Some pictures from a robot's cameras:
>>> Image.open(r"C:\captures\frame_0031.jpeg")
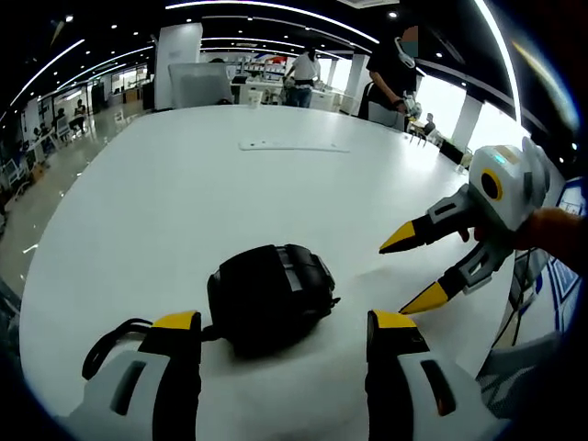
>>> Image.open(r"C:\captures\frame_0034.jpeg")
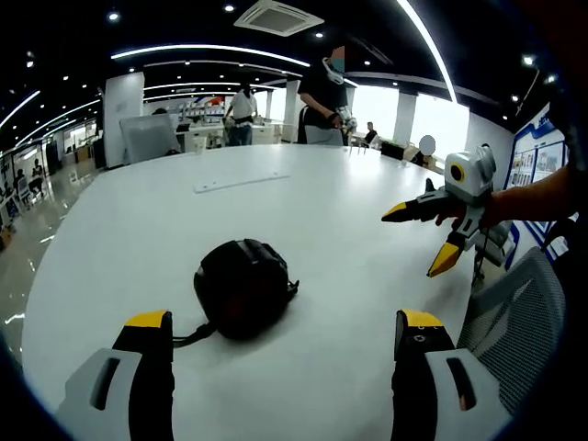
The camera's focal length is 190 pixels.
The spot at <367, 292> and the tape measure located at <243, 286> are 175 mm apart.
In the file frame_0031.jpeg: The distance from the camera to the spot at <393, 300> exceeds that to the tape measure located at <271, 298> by 99 mm.
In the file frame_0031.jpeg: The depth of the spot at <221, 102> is 1002 mm.
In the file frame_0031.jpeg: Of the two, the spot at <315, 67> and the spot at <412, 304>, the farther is the spot at <315, 67>.
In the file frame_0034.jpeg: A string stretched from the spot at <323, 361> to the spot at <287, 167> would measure 679 mm.
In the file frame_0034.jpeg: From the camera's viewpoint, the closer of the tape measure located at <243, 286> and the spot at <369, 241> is the tape measure located at <243, 286>.
